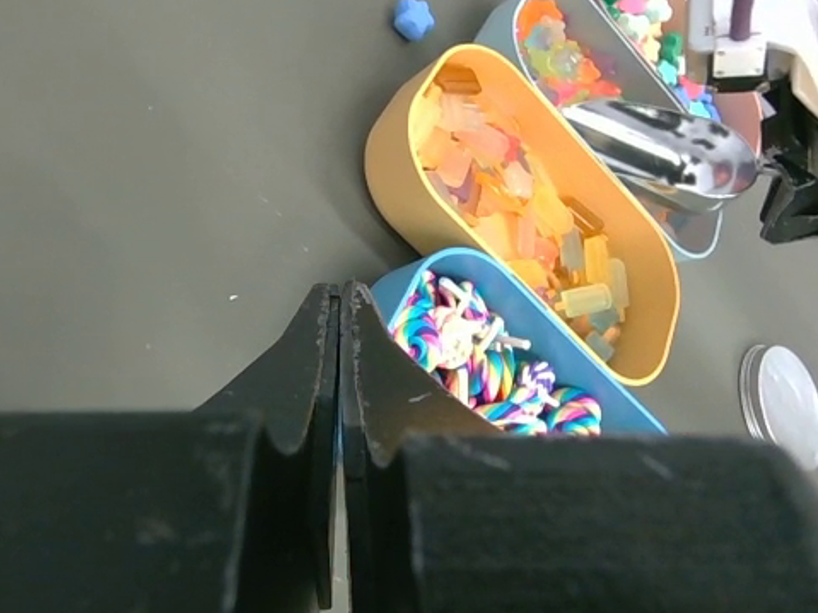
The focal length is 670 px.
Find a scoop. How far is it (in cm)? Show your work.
Location: (692, 163)
Opposite edges: (583, 137), (754, 179)
Apparent span = √((754 - 583)² + (179 - 137)²) = 176 px
Real span ≈ 9.1 cm
Depth = focal length · real span / apparent span = 670 · 9.1 / 176 = 34.6 cm
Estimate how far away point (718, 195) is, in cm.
35.8
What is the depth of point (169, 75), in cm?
28.0
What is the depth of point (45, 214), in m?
0.24
